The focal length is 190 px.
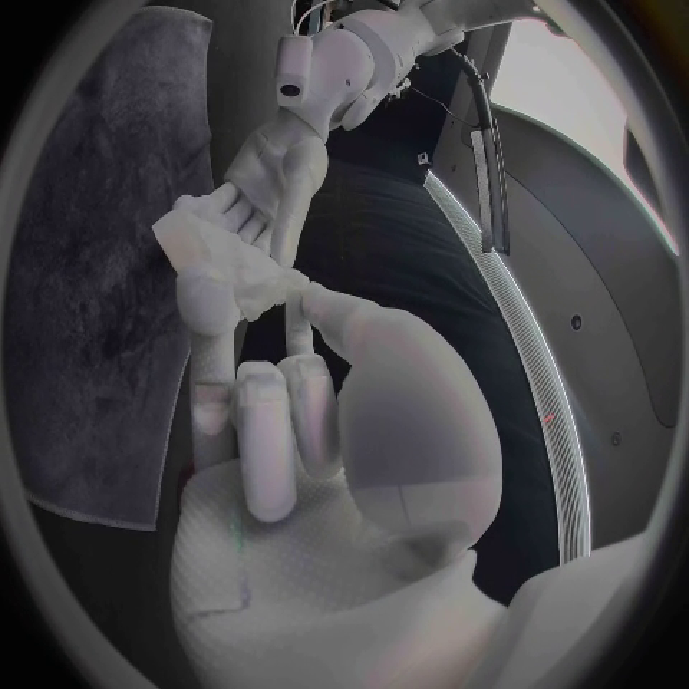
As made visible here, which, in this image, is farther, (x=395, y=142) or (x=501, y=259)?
(x=395, y=142)

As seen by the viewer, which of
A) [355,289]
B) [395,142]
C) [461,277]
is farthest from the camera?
[395,142]

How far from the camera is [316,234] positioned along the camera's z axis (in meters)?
1.28

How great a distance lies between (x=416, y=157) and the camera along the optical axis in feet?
6.30

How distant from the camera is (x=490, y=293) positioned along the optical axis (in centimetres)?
134.7

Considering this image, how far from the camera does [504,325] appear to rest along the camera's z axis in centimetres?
121.3

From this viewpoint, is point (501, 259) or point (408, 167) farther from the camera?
point (408, 167)

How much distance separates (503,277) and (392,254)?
98.5cm

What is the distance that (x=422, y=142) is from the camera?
5.959ft

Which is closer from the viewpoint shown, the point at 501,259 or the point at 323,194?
the point at 501,259

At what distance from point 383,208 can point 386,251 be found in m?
0.56

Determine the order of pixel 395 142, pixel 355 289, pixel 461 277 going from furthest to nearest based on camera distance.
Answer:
pixel 395 142, pixel 461 277, pixel 355 289

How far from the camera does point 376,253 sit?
128.3 centimetres

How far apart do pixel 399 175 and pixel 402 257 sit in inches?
57.99

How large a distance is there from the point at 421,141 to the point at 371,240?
5.705 ft

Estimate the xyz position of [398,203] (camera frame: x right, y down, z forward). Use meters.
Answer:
(0.606, -1.161, 1.720)

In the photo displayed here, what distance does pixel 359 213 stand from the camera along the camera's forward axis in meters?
1.50

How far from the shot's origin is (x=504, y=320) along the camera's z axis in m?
1.22

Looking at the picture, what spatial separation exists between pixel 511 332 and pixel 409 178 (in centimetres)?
194.6

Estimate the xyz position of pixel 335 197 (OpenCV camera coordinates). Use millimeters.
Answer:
(-37, -1079, 1570)

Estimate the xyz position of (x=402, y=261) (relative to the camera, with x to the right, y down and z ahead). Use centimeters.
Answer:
(45.6, -47.5, 129.3)

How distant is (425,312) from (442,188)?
1.68 m

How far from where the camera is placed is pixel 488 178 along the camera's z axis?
0.45m
